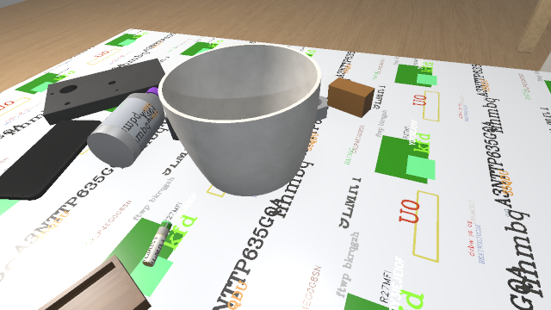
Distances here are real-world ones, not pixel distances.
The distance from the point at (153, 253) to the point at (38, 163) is 23.2 centimeters.
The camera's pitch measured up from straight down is 48°.
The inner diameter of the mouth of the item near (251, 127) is 15.3 centimeters.
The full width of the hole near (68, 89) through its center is 2.8 centimeters.
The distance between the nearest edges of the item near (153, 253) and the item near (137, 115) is 10.2 centimeters.
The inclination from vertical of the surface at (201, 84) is 6°.
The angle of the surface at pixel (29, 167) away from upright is 90°.
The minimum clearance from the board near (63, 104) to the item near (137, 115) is 5.0 centimeters.
